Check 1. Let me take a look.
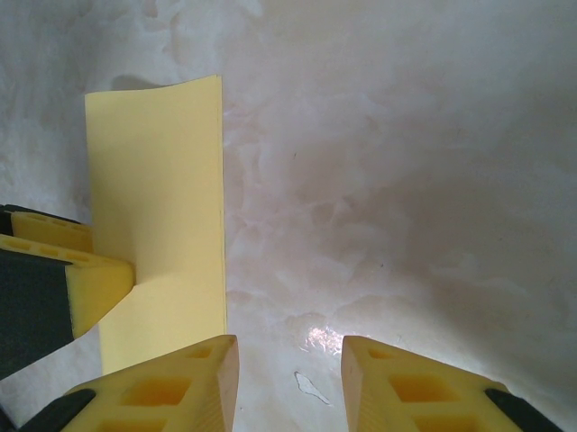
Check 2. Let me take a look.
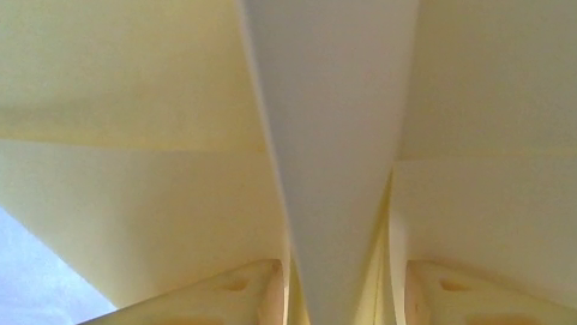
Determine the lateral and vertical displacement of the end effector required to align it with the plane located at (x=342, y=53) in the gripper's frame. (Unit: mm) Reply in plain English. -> About 1 millimeter to the left and 44 millimeters up.
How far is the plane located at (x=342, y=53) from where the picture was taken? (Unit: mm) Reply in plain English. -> Estimated at 85 millimeters.
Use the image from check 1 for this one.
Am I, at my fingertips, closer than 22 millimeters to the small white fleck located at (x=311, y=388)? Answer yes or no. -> no
